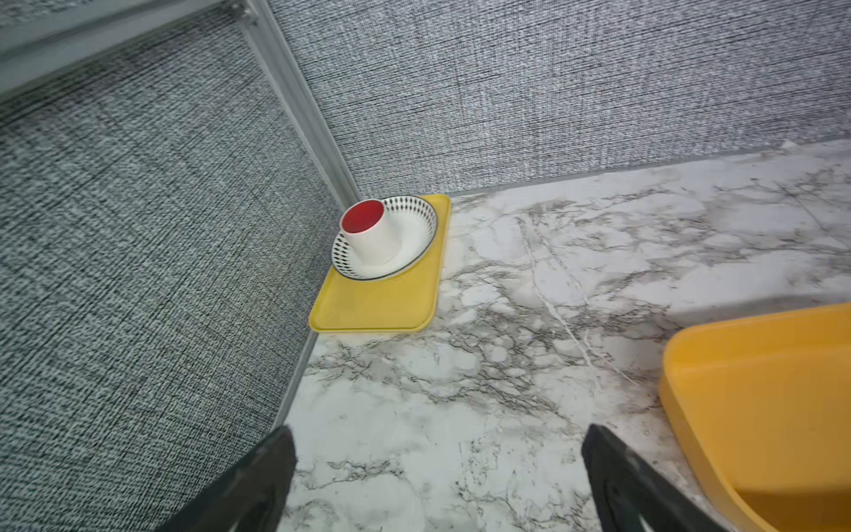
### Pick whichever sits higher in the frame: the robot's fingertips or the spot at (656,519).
the robot's fingertips

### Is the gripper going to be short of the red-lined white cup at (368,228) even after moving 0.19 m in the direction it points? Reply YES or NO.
YES

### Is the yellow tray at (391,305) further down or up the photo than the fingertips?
up

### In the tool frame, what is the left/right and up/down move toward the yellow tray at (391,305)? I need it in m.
0.068 to the left and 0.171 down

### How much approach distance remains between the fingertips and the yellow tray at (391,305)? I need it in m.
0.335

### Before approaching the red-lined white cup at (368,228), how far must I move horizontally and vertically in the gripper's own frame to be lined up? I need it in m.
0.108 to the left and 0.071 down

